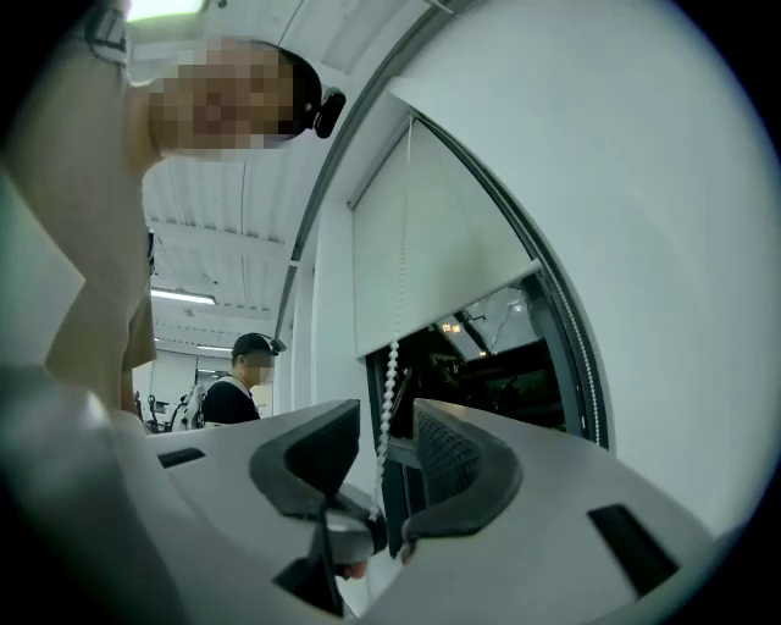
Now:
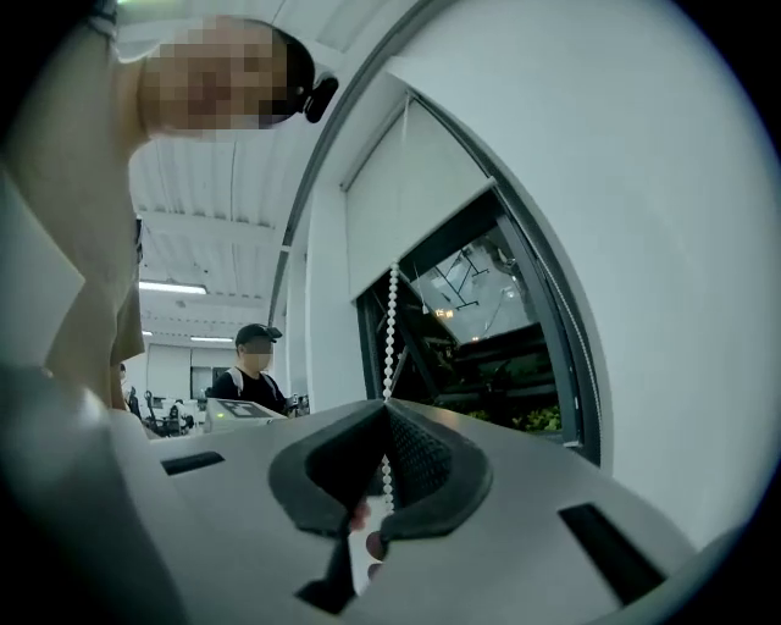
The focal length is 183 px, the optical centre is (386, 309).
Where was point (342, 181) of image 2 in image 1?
[349, 199]
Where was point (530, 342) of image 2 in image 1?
[536, 358]
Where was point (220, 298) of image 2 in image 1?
[228, 309]
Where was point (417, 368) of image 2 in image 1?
[423, 383]
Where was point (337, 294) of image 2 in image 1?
[343, 309]
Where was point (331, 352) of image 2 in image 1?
[336, 367]
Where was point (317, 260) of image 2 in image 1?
[325, 276]
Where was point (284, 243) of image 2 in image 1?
[293, 258]
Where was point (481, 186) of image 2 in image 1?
[484, 205]
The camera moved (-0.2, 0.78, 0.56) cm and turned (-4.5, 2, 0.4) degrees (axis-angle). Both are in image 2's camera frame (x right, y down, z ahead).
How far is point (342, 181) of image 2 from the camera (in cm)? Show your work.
Match in image 1: (349, 199)
Lens distortion: too large to triangulate
Depth by eye ~ 112.9 cm
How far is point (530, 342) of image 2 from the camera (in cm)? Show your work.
Match in image 1: (536, 358)
Lens distortion: too large to triangulate
Depth by eye ~ 80.3 cm
